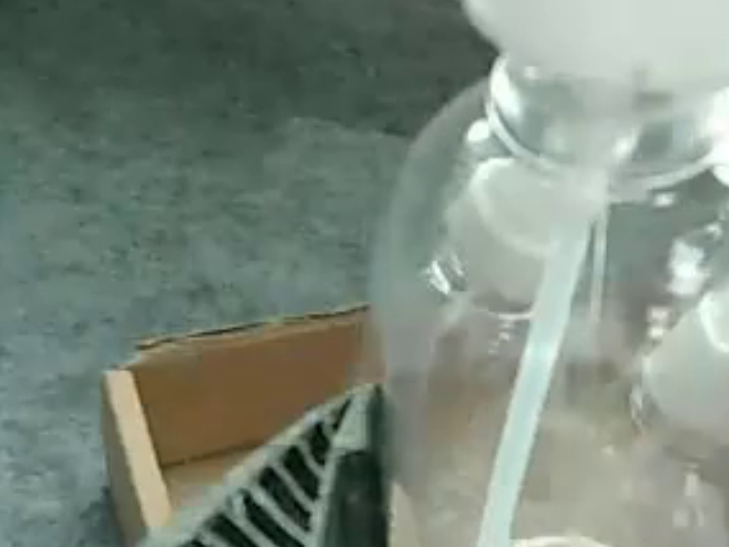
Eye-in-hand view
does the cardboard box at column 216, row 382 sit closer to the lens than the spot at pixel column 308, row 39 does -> yes
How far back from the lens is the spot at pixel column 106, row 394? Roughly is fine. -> It's 25 centimetres away.
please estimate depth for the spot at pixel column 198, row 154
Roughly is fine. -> Maybe 37 centimetres.
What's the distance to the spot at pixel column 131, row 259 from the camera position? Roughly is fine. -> Estimated at 33 centimetres.
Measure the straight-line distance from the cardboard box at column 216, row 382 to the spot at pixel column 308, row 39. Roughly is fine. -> approx 18 centimetres
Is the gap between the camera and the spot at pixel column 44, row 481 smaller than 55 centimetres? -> yes
